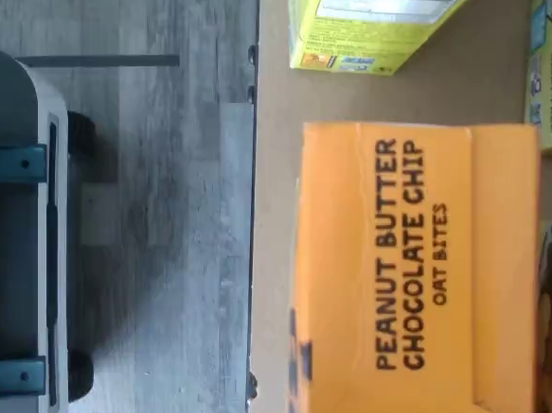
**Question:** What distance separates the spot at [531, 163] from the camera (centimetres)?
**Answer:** around 11.6 centimetres

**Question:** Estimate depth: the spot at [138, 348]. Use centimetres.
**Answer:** around 98.5 centimetres

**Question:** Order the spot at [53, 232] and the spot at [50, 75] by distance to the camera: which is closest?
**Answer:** the spot at [53, 232]

